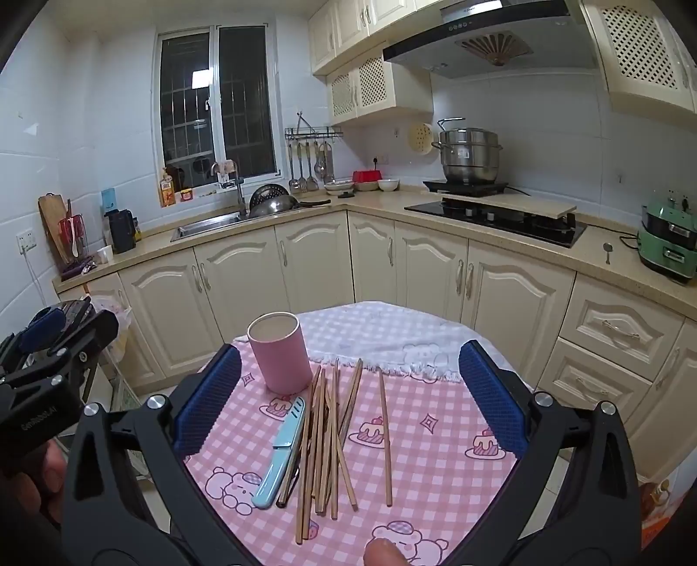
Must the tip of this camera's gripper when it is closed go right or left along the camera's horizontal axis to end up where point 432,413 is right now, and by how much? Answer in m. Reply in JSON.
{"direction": "right", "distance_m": 0.113}

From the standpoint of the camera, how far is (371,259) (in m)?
1.452

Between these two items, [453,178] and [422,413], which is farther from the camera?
[453,178]

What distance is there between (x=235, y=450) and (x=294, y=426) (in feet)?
0.312

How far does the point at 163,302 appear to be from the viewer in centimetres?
109.8

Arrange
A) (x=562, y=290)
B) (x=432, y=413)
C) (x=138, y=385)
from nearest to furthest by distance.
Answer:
(x=432, y=413) → (x=562, y=290) → (x=138, y=385)

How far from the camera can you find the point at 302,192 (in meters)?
1.924

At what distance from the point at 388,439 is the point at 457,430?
3.68 inches

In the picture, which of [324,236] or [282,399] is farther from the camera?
[324,236]

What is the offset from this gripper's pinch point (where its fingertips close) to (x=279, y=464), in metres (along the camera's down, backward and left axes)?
(0.208, -0.130, 0.090)

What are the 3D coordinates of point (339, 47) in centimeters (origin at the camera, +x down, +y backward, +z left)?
(-141.6, -129.7, 7.6)

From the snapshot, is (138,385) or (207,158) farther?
(207,158)

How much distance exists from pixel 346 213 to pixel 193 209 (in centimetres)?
104.3

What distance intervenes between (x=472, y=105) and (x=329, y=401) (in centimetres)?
153.9

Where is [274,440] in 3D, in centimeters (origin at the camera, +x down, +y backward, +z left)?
(23.5, -30.1, 10.5)

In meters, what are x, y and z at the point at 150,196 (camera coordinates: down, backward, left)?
(-0.468, -1.345, 1.307)

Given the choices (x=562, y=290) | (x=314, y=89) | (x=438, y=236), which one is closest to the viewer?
(x=562, y=290)

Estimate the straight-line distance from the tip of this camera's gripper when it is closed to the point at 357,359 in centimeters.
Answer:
34.1

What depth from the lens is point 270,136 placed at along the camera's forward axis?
69.59 inches

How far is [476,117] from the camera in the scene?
3.923 ft

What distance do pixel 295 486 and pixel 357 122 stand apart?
2060mm

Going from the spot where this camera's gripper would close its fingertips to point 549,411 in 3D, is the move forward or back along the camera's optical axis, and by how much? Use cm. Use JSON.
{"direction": "back", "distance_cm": 7.3}

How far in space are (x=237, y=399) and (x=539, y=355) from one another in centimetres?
88.4

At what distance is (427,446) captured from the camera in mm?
276

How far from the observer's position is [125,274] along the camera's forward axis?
0.949 m

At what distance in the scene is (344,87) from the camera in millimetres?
1583

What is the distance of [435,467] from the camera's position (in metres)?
0.244
